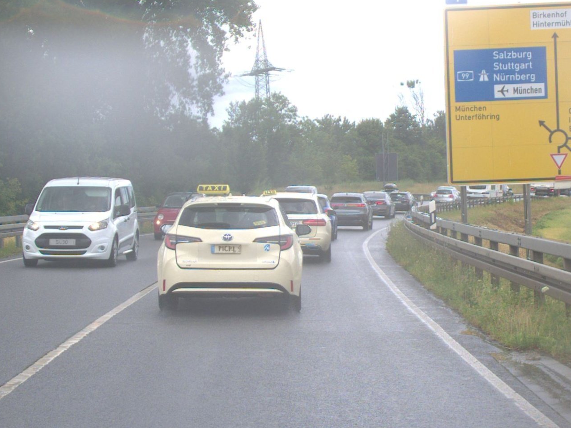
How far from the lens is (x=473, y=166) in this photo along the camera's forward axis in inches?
1519

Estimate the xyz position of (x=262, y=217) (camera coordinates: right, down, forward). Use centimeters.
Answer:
(-27, 4, 1839)

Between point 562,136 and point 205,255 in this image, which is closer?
point 205,255

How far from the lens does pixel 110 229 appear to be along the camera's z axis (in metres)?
30.0

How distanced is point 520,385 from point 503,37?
2721 centimetres

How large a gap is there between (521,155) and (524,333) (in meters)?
23.2

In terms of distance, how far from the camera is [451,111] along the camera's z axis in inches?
1518

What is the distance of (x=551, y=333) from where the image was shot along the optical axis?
589 inches

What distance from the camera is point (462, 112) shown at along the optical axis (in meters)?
38.5

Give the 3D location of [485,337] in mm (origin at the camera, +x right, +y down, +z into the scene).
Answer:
(2072, 1271, 15892)

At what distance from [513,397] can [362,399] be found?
1.13m

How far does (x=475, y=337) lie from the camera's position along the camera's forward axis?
15.9m

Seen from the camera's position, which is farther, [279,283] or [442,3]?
[442,3]

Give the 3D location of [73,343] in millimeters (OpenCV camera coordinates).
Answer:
(-2063, 1252, 14918)

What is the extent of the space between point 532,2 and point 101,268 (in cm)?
1534

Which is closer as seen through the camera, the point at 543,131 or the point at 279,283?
the point at 279,283

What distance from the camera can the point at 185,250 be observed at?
58.4ft

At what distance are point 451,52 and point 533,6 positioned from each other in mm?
2298

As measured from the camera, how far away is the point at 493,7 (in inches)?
1512

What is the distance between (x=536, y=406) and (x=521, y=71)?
2816cm

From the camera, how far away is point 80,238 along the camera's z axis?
29949 millimetres
